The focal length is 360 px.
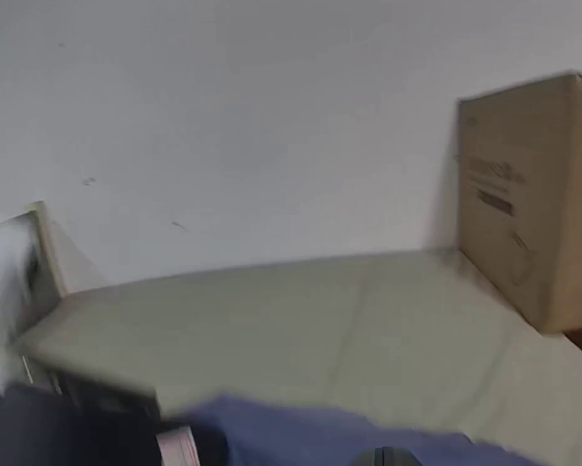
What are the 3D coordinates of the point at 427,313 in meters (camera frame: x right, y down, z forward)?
(0.282, 0.163, 0.689)

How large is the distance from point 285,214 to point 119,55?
2.699 feet

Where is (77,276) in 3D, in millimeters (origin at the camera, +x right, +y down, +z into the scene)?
(-864, 125, 1293)

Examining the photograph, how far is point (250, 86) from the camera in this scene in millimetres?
1077

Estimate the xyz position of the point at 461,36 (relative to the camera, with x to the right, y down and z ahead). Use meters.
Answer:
(0.481, -0.645, 0.946)

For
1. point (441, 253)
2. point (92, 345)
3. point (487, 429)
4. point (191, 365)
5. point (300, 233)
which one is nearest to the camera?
point (487, 429)

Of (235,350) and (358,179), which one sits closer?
(235,350)

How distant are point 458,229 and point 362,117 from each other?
1.580 ft

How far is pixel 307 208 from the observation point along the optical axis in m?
1.15

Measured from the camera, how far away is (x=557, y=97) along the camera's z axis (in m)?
0.47

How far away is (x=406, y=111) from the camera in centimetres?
103.6

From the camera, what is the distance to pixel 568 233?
1.582 ft

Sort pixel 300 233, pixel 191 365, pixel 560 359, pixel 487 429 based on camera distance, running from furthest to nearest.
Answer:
pixel 300 233, pixel 191 365, pixel 560 359, pixel 487 429

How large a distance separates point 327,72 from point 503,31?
0.58 meters

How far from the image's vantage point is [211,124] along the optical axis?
1117 mm

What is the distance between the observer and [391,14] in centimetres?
96.5

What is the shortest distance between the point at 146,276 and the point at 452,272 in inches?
40.67

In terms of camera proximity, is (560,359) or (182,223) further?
(182,223)

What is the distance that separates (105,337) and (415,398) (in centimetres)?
75.8

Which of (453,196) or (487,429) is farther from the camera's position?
(453,196)

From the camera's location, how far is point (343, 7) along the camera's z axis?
3.215 ft

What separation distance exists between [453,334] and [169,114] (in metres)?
1.05

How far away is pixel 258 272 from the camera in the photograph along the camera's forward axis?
1099 mm
